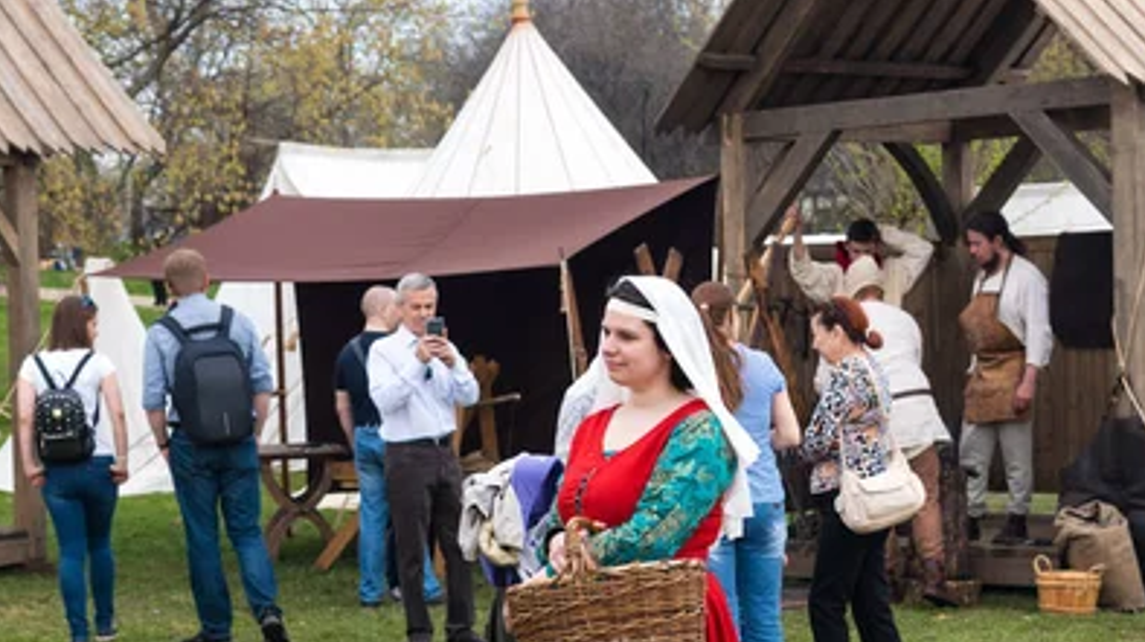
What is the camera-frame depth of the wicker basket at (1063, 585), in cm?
1146.1
